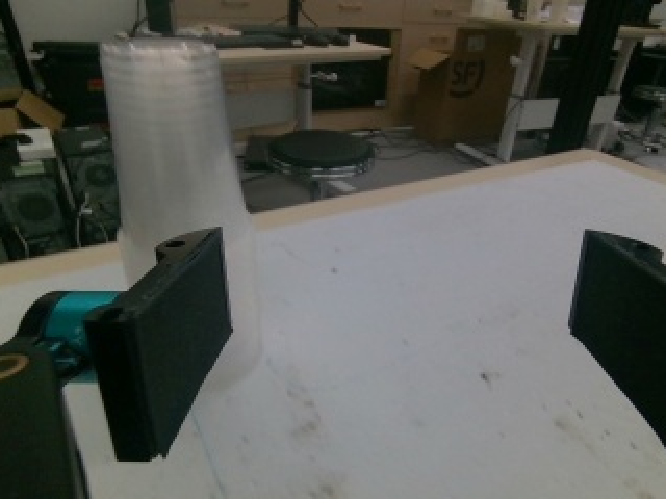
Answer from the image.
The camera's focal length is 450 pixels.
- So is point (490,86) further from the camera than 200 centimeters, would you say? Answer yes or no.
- yes
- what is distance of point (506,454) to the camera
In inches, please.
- The depth is 9.5 inches.
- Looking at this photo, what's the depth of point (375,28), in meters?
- Estimated at 2.661 meters.
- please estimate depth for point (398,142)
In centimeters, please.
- I'd say 278.1 centimeters.
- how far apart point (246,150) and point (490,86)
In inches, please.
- Around 57.9 inches, point to point.
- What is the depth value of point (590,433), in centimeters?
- It's about 25.2 centimeters away.
